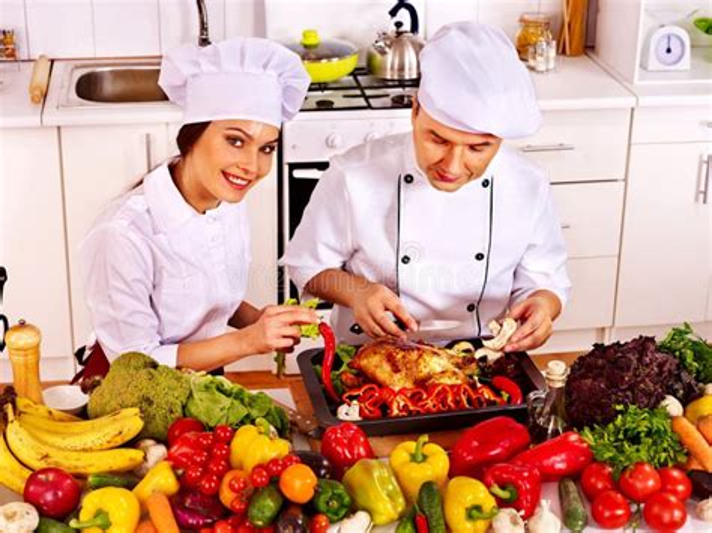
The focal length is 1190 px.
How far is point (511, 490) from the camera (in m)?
1.938
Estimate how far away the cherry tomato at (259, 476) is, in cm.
186.8
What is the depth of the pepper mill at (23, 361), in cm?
210.7
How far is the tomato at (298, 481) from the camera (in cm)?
185.6
